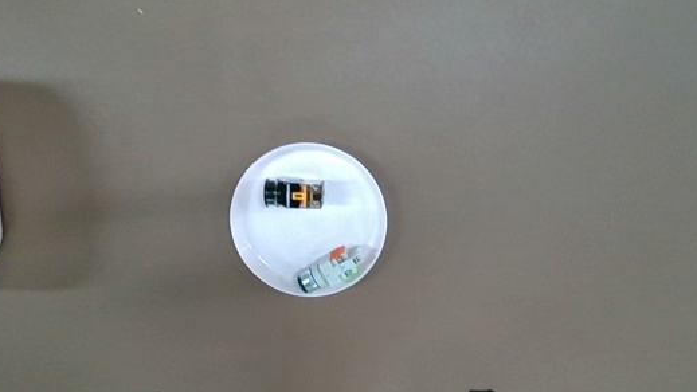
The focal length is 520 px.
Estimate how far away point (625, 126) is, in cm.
58.8
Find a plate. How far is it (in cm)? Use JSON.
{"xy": [280, 240], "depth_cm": 62.8}
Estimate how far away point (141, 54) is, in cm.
59.3
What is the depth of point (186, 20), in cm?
58.3
